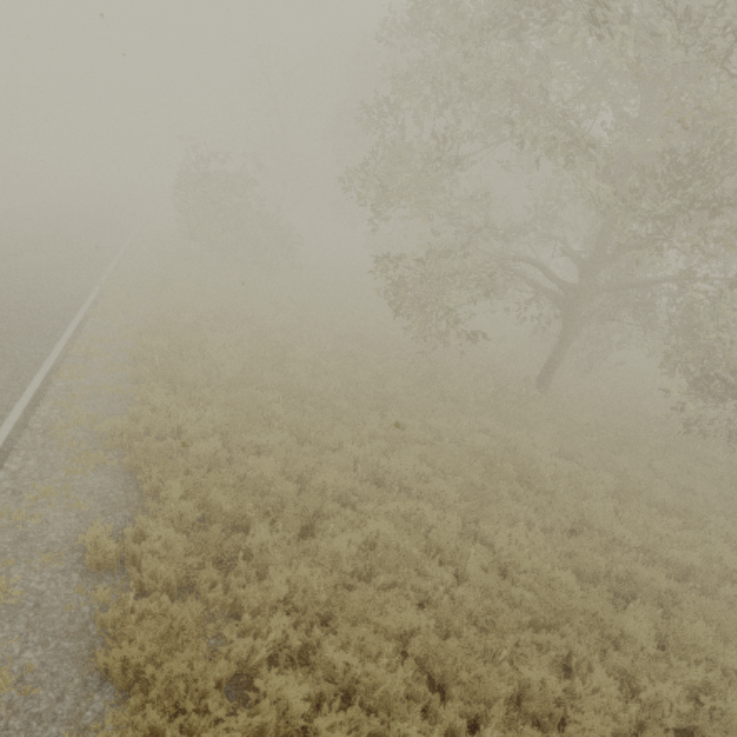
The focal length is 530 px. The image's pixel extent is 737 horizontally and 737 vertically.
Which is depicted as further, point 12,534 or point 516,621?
point 516,621

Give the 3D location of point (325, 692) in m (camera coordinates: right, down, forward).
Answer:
(-0.49, 3.65, 5.83)

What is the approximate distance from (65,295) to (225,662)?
1493 cm

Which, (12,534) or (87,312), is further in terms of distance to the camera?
(87,312)

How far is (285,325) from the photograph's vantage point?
1830 centimetres

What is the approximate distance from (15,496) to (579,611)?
8.43 metres

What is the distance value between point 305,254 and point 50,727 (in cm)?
3446

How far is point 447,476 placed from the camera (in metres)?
11.4

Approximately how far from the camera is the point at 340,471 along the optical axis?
10.3 m

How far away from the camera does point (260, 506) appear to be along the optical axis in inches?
348

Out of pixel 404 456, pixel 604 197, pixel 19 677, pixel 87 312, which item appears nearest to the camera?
pixel 19 677

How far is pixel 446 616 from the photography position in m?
7.20

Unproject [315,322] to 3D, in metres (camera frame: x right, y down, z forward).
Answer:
(-2.11, -1.73, 20.54)

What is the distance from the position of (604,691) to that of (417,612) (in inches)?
94.5

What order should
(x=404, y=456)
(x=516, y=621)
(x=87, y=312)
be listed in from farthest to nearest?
(x=87, y=312) > (x=404, y=456) > (x=516, y=621)

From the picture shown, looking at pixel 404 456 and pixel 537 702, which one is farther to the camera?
pixel 404 456

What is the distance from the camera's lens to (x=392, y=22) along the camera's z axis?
17084 millimetres

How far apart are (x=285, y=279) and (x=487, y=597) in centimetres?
2274

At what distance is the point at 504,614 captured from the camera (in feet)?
24.2

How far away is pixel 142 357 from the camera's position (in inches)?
516

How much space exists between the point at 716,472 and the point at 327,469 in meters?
11.5

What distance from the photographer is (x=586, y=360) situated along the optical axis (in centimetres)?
2284

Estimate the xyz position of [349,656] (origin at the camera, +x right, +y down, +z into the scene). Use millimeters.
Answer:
(-239, 3302, 5985)
